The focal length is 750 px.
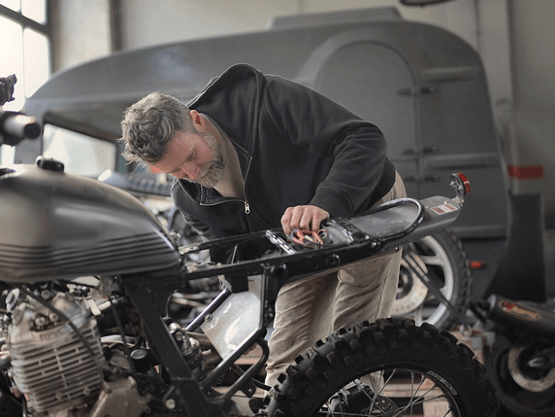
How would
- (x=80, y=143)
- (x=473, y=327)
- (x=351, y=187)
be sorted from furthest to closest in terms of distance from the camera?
(x=80, y=143) > (x=473, y=327) > (x=351, y=187)

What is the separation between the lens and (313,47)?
14.9ft

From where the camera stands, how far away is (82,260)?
4.57 ft

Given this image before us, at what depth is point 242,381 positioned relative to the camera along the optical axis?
5.22ft

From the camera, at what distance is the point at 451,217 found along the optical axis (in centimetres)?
175

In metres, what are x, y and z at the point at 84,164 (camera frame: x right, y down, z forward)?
(-1.50, -0.34, 5.78)

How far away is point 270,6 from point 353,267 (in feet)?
22.1

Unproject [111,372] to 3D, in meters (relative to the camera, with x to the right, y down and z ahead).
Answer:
(-0.33, 0.32, 1.46)

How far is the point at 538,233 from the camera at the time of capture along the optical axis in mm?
5353

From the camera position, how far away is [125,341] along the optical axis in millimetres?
1526

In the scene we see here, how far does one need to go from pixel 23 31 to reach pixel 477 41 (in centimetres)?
481

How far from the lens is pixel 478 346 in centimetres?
341

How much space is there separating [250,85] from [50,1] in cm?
747

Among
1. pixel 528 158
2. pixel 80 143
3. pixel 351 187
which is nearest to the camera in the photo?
pixel 351 187

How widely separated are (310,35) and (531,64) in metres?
3.77

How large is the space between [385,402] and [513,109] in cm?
623

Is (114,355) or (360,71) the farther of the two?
(360,71)

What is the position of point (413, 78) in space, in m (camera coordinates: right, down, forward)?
(0.78, -0.74, 4.32)

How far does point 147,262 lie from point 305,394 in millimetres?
437

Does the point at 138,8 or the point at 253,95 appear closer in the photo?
the point at 253,95

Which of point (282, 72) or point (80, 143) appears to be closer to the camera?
point (282, 72)

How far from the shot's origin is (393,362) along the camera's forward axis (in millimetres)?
1614

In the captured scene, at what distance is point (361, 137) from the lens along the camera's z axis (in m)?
1.85
